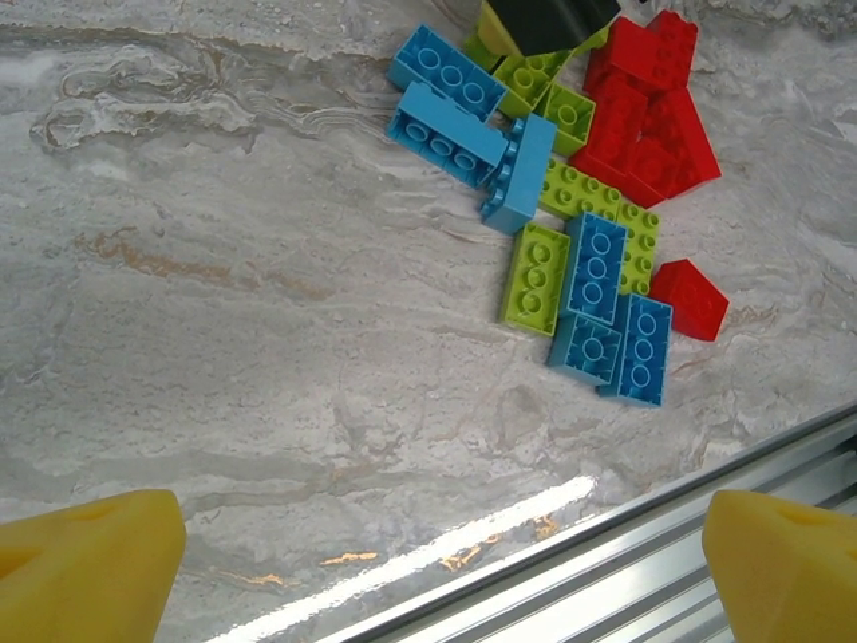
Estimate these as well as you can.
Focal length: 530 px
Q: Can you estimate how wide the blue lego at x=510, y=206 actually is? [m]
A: ~0.025 meters
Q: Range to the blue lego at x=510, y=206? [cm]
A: ~29.2 centimeters
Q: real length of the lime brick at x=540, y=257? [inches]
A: ~2.5 inches
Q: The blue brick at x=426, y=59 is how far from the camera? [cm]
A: ~30.6 centimeters
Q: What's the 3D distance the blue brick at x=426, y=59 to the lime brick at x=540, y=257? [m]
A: ~0.134 meters
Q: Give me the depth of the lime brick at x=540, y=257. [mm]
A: ~318 millimeters
